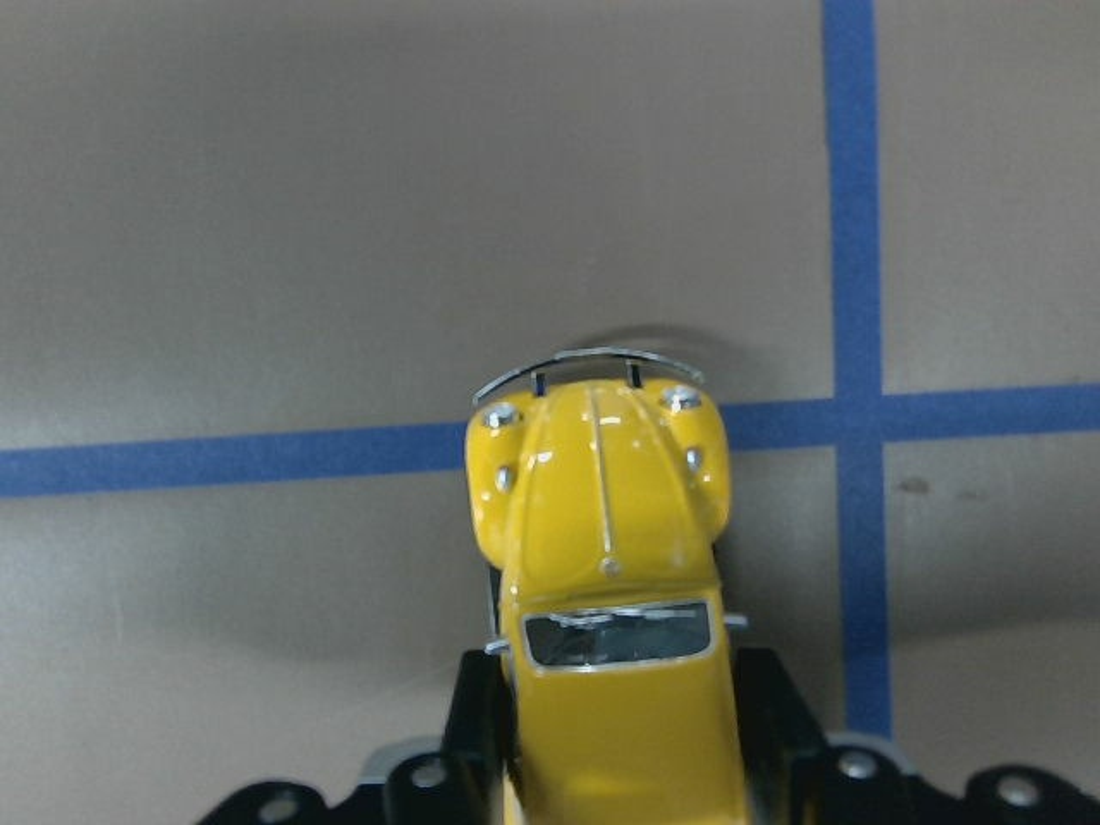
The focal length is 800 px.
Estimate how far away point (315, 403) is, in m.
0.167
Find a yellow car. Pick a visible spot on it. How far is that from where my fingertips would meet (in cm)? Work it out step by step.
Where the fingertips would meet: pixel (616, 700), depth ≈ 16.0 cm
Yellow car: pixel (597, 476), depth ≈ 13.6 cm
Ahead = object depth − fingertip depth = 13.6 − 16.0 = -2.4 cm
Right of the fingertips ≈ -0.5 cm
Down from the fingertips ≈ -4.7 cm
Total distance = √(ahead² + right² + down²) = √((-2.4)² + (-0.5)² + (-4.7)²) = 5.3 cm
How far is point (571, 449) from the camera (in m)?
0.139
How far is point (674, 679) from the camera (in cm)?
12.4
